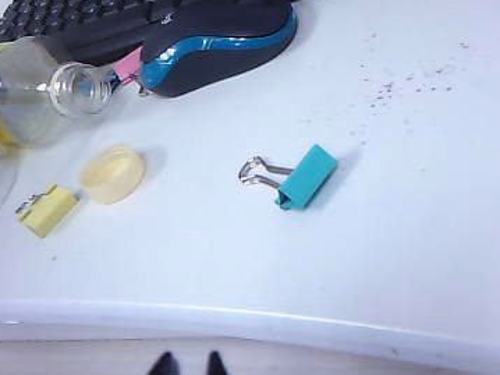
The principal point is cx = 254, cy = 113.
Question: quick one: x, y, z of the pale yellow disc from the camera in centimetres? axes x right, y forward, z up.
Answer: (-7.0, 31.9, -3.0)

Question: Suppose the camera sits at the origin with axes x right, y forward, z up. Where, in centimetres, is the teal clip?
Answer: (1.9, 24.6, -2.5)

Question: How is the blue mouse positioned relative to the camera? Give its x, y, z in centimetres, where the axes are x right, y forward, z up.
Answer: (-1.9, 34.2, 3.7)

